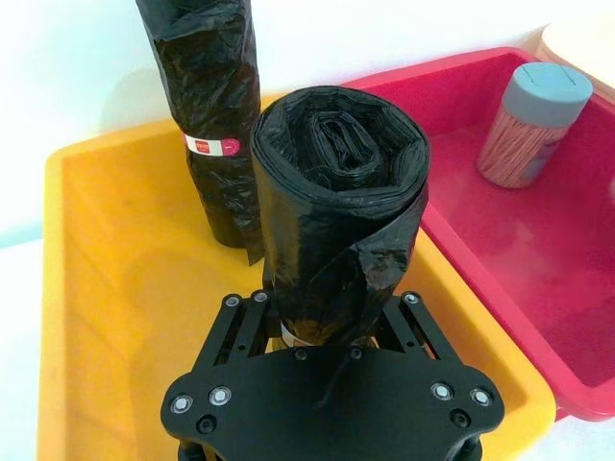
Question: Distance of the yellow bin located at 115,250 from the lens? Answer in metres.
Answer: 0.267

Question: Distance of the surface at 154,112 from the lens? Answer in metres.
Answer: 0.267

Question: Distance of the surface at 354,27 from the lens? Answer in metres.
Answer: 0.270

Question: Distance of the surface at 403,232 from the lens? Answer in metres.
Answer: 0.093

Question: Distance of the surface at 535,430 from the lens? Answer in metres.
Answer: 0.126

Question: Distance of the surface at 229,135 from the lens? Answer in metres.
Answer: 0.201

